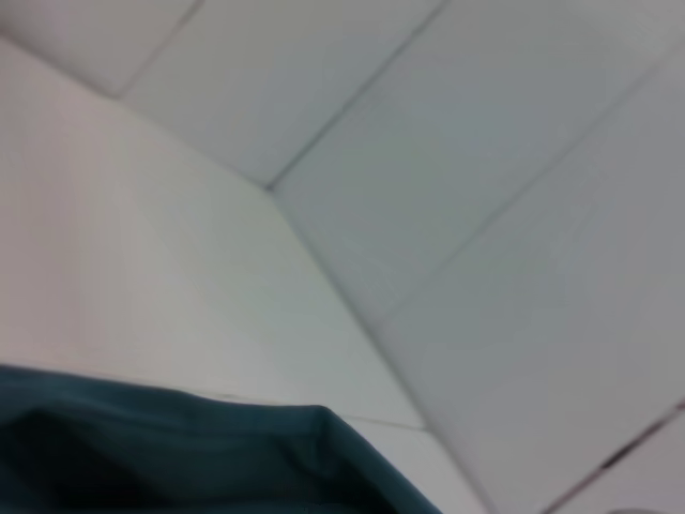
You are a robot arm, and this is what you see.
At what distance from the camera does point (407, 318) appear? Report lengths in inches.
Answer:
about 42.9 in
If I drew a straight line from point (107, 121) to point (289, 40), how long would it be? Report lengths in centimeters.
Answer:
about 35.1 cm
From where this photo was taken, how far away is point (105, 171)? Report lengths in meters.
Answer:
about 0.784 m
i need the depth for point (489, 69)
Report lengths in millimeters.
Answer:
about 1123 mm
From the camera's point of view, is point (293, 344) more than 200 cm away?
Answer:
no
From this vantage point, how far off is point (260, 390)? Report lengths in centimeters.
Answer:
about 67.3 cm
